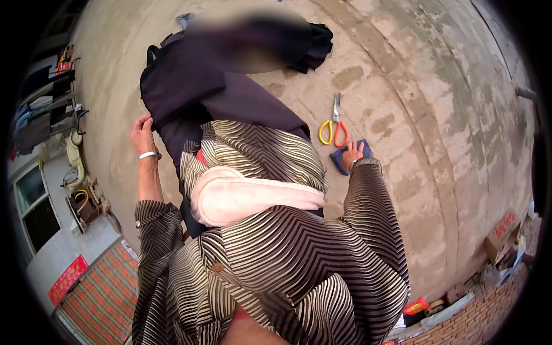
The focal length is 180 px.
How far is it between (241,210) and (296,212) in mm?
82

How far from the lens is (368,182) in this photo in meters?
0.317

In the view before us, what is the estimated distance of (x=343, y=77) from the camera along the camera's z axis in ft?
1.962

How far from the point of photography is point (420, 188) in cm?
68.0

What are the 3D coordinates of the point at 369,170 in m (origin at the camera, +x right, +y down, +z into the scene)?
(0.213, -0.006, 0.371)

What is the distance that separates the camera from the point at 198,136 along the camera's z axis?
362 mm

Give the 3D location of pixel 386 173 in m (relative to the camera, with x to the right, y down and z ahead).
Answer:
(0.507, 0.002, 0.707)

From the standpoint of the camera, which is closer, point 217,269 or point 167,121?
point 217,269

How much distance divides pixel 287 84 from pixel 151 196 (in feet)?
2.062

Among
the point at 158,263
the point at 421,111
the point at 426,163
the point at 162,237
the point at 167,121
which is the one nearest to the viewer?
the point at 158,263

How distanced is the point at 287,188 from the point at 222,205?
0.105 meters

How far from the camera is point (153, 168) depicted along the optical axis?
32.4cm

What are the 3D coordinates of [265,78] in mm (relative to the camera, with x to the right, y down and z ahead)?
(-48, -405, 673)

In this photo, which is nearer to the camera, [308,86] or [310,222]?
[310,222]

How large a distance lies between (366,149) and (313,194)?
0.496 metres

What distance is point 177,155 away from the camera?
0.363m

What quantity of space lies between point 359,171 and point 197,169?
1.178ft

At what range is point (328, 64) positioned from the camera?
0.583 m

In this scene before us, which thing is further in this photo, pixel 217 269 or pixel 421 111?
pixel 421 111

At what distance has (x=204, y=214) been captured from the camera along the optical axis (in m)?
0.262

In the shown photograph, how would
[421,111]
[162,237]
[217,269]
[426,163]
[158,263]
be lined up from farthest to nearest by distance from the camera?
[426,163] → [421,111] → [162,237] → [158,263] → [217,269]

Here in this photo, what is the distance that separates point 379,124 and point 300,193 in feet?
1.889

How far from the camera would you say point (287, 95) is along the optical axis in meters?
0.672
